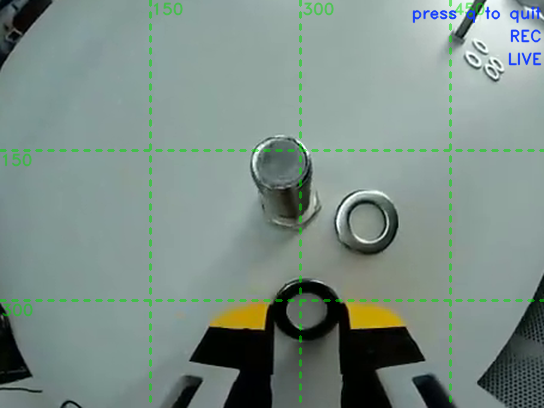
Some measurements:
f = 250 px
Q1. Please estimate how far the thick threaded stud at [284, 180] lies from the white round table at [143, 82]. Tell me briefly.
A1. I get 17.8cm.

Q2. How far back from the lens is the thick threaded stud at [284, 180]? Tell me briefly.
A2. 7.5cm, roughly.

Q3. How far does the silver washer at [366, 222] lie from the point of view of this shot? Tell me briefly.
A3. Close to 13.4cm.

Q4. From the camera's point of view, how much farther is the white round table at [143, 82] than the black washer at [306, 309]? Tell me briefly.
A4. 4.5cm more distance.

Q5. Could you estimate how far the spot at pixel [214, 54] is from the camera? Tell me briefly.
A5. The camera is 17.1cm from the spot at pixel [214, 54].

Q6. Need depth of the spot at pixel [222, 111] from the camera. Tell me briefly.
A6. Approximately 15.8cm.

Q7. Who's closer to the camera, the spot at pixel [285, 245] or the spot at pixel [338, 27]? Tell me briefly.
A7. That would be the spot at pixel [285, 245].

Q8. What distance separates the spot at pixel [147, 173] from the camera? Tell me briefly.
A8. Its depth is about 15.7cm.

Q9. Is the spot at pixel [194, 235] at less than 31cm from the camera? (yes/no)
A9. Yes

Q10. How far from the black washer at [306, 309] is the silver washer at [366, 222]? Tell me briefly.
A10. I'd say 5.9cm.

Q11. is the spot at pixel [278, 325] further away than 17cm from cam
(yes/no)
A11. No

